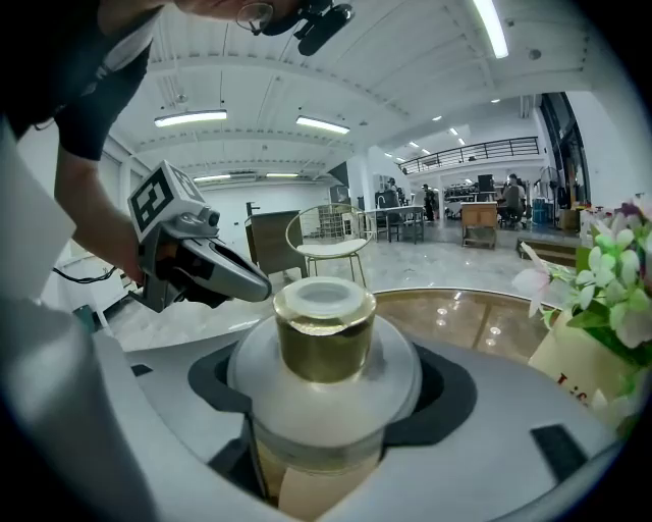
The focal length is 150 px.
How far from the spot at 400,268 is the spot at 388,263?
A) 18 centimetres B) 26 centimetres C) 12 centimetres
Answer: B) 26 centimetres
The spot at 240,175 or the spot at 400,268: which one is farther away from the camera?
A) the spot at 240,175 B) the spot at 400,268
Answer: A) the spot at 240,175
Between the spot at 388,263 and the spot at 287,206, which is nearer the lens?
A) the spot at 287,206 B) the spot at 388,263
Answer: B) the spot at 388,263
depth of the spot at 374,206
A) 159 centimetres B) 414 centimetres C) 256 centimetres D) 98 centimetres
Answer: B) 414 centimetres
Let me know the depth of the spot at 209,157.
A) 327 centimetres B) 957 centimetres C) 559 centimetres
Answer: A) 327 centimetres
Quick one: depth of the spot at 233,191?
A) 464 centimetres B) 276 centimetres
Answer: A) 464 centimetres
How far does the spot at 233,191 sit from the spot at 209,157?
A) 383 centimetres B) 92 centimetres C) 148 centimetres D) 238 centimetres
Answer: C) 148 centimetres
